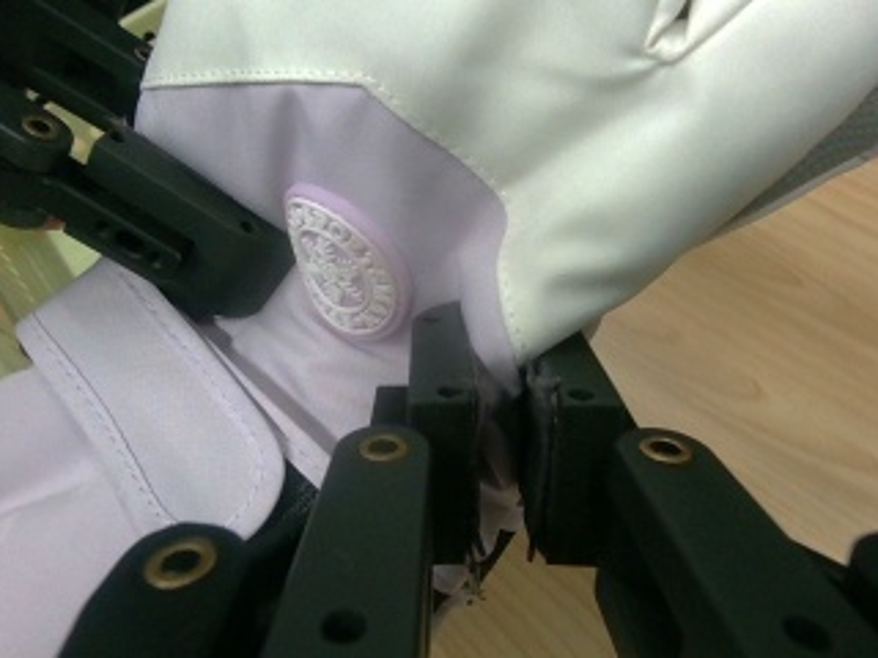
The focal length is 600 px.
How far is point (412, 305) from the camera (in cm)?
10.3
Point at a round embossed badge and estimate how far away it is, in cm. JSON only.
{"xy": [352, 270], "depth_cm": 9.9}
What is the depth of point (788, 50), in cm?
6.7
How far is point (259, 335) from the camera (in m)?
0.11
